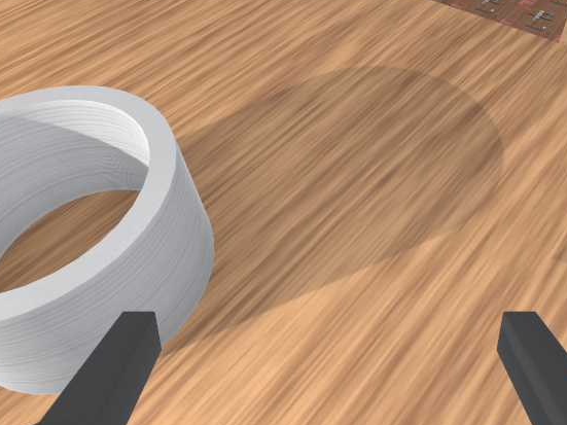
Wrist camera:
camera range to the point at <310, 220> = 7.3 inches.
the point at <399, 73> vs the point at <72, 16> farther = The point at <72, 16>.
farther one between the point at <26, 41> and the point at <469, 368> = The point at <26, 41>.
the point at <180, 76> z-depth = 10.0 inches.
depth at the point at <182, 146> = 8.7 inches.
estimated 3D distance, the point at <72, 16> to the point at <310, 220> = 8.8 inches.
